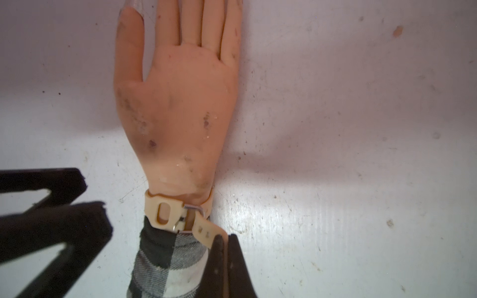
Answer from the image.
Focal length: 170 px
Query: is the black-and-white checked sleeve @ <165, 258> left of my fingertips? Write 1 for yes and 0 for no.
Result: 1
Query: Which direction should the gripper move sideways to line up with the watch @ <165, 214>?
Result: left
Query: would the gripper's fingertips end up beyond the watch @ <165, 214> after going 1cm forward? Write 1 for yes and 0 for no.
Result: 0
